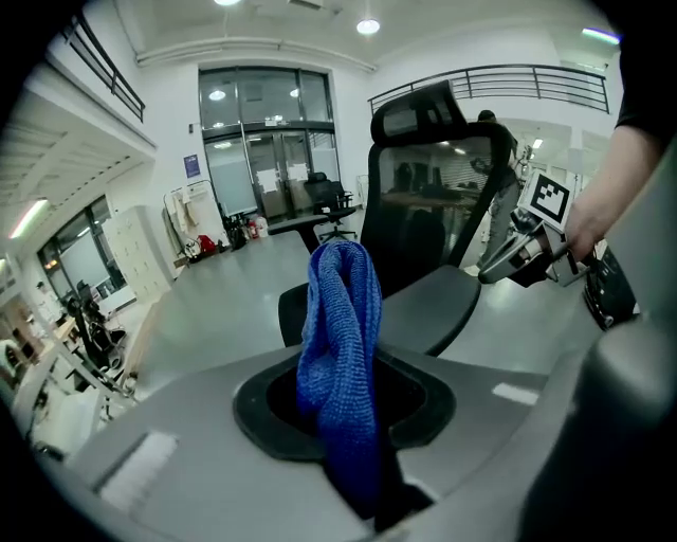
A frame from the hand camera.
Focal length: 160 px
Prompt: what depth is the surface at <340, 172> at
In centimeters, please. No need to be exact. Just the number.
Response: 429

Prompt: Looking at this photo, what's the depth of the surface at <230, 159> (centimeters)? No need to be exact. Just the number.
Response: 273

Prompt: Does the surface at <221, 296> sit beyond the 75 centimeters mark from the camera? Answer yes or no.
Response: Yes

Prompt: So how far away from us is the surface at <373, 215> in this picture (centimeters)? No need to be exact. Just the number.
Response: 61

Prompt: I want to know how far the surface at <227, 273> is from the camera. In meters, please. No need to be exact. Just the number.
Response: 2.08

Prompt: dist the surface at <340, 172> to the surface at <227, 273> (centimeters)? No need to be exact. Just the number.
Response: 397

